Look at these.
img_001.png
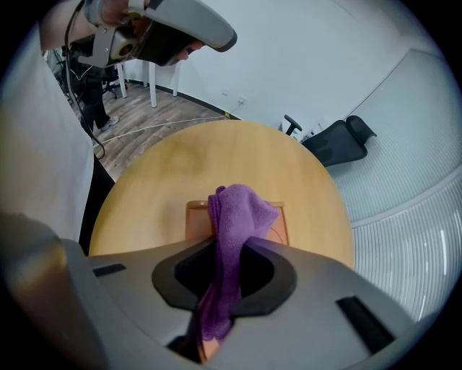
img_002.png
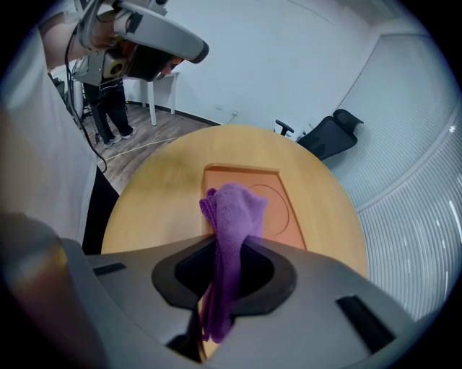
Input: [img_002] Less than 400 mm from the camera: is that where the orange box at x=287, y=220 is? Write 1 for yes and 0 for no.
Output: 1
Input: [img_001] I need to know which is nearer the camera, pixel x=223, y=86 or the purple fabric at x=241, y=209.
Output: the purple fabric at x=241, y=209
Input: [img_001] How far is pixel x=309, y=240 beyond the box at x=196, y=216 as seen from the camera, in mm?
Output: 139 mm
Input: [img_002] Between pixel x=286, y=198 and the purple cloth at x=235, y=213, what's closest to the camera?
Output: the purple cloth at x=235, y=213
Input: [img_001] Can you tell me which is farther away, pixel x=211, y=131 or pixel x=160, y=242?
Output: pixel x=211, y=131
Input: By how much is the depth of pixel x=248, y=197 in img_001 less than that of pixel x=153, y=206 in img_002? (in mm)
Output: 68 mm
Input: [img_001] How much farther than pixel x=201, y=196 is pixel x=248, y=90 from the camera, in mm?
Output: 1025 mm
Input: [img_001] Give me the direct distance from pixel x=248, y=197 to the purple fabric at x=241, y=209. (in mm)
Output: 14 mm
